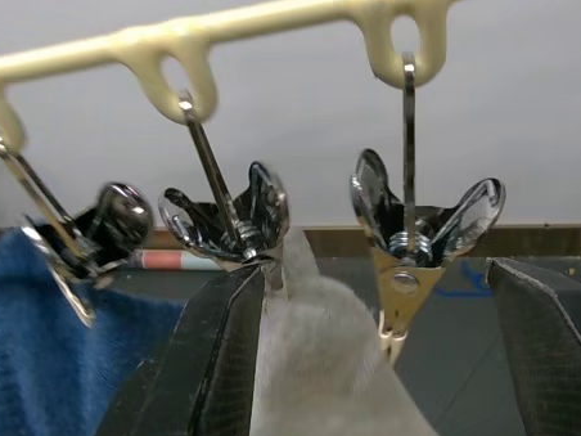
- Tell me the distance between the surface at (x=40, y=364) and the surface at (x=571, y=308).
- ~0.147 meters
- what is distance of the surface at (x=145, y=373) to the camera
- ~0.072 meters
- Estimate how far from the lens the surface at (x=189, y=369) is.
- ~0.069 meters
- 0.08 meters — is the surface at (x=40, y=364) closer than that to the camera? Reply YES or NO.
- NO
